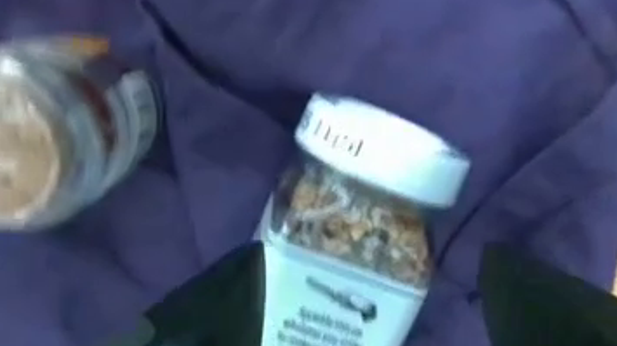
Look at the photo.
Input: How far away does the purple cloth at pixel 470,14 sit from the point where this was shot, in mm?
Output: 150 mm from the camera.
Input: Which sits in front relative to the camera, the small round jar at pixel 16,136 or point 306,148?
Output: The small round jar at pixel 16,136, it seems.
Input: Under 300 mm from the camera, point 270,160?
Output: Yes
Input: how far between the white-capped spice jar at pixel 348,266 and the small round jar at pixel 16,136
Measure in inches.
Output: Best guess: 3.0 in.
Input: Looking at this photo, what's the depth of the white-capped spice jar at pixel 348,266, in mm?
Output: About 131 mm from the camera.
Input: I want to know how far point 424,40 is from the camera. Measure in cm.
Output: Around 15.1 cm.
